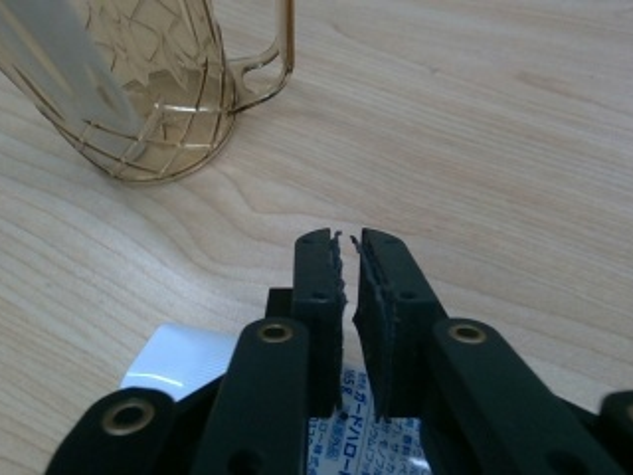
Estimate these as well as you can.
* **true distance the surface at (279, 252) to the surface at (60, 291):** 8.2 centimetres.
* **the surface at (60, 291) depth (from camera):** 15.6 centimetres.
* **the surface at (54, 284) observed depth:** 15.7 centimetres.
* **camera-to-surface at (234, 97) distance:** 17.7 centimetres.
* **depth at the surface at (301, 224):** 16.0 centimetres.
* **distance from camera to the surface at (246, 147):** 18.1 centimetres.
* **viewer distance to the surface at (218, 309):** 14.7 centimetres.
